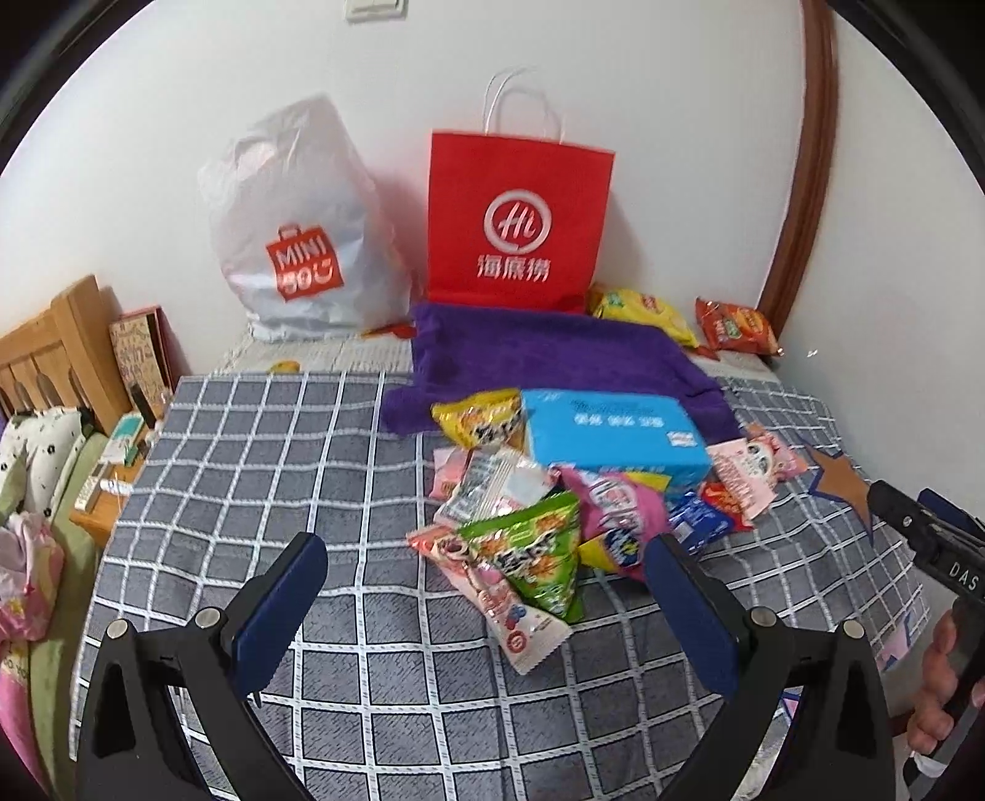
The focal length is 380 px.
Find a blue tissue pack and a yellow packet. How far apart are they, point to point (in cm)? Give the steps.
Blue tissue pack: at (609, 431), depth: about 27.8 cm
Yellow packet: at (474, 419), depth: about 27.7 cm
Offset in the image plane: about 10.3 cm
Depth offset = 27.8 - 27.7 = 0.1 cm
Straight-line distance = sqrt(offset in the image plane^2 + depth offset^2) = sqrt(10.3^2 + 0.1^2) = 10.3 cm
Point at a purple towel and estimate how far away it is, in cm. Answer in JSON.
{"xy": [542, 351], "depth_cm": 47.1}
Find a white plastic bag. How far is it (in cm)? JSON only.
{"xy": [295, 233], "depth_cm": 36.3}
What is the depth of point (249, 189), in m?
0.30
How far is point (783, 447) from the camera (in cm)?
29.3
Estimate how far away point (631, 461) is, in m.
0.26
